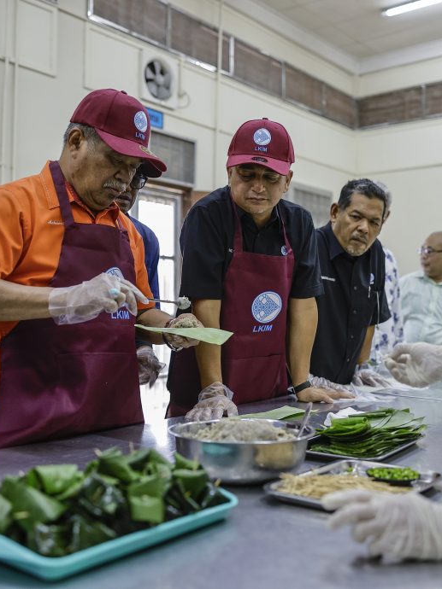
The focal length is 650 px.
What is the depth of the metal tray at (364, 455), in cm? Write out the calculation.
Edge pixels: (306, 452), (413, 447)
True size ~ 27.5 cm
Apparent size = sqrt((413 - 306)**2 + (452 - 447)**2) = 107 px
Distance from the camera = focal length * true size / apparent size = 650 * 27.5 / 107 = 167.1 cm
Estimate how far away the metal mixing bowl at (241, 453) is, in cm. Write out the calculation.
Edge pixels: (169, 433), (313, 433)
True size ~ 31.0 cm
Apparent size = 313 - 169 = 144 px
Distance from the camera = focal length * true size / apparent size = 650 * 31.0 / 144 = 139.9 cm
